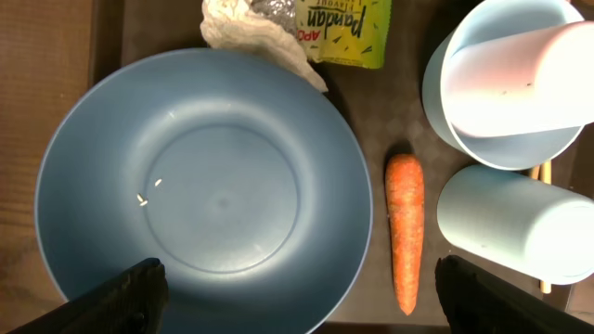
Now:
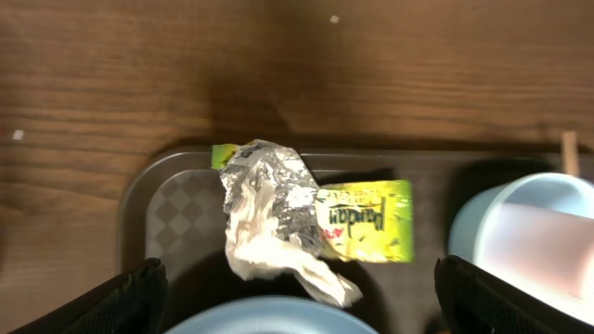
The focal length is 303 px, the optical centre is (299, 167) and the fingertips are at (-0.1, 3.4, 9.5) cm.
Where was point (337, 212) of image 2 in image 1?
[316, 14]
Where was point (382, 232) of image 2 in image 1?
[358, 39]
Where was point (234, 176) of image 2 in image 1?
out of view
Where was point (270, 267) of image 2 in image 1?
[245, 31]
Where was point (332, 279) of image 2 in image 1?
[301, 53]
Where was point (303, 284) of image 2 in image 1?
[275, 54]
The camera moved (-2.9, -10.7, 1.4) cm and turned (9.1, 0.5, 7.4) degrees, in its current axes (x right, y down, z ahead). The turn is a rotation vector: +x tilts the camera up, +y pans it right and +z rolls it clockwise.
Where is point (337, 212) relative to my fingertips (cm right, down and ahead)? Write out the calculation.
Match in image 1: (316, 14)
Lens distortion: small
Corrected for the turn = (316, 14) rotated by (-9.1, -0.5, -7.4) degrees = (297, 70)
Parallax in y = 70 − 212 = -142 px
Pixels from centre = 70 − 167 = -97 px
Depth = (focal length × move down − pixels from centre × move ahead) ÷ parallax = (303 × (-10.7) − (-97) × 1.4) ÷ (-142) = (-3242.1 − (-135.8)) ÷ (-142) = -3106.3 ÷ (-142) = 21.9 cm
Right of the camera = (x − centre x) × depth ÷ focal length = (337 − 299) × 21.9 ÷ 303 = 2.7 cm
Down from the camera = (y − centre y) × depth ÷ focal length = (212 − 167) × 21.9 ÷ 303 = 3.3 cm
Offset = (right, down, depth) − fingertips = (2.7, 3.3, 21.9) − (-0.1, 3.4, 9.5) = (2.8, -0.1, 12.4) cm
Between the fingers? no
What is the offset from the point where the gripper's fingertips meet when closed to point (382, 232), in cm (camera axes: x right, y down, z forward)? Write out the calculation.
Match in image 1: (358, 39)
Lens distortion: small
Corrected for the turn = (358, 39) rotated by (-9.1, -0.5, -7.4) degrees = (339, 87)
Parallax in y = 87 − 232 = -145 px
Pixels from centre = 87 − 167 = -80 px
Depth = (focal length × move down − pixels from centre × move ahead) ÷ parallax = (303 × (-10.7) − (-80) × 1.4) ÷ (-145) = (-3242.1 − (-112)) ÷ (-145) = -3130.1 ÷ (-145) = 21.6 cm
Right of the camera = (x − centre x) × depth ÷ focal length = (382 − 299) × 21.6 ÷ 303 = 5.9 cm
Down from the camera = (y − centre y) × depth ÷ focal length = (232 − 167) × 21.6 ÷ 303 = 4.6 cm
Offset = (right, down, depth) − fingertips = (5.9, 4.6, 21.6) − (-0.1, 3.4, 9.5) = (6.0, 1.2, 12.1) cm
Between the fingers? no
